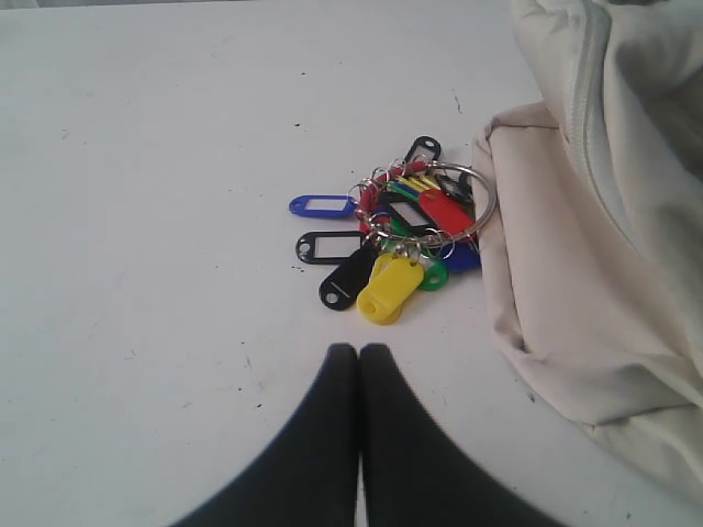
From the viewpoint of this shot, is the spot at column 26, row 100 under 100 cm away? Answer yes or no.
Yes
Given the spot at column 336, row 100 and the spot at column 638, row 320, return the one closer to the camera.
The spot at column 638, row 320
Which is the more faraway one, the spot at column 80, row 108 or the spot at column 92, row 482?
The spot at column 80, row 108
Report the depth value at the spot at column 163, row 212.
36.5 cm
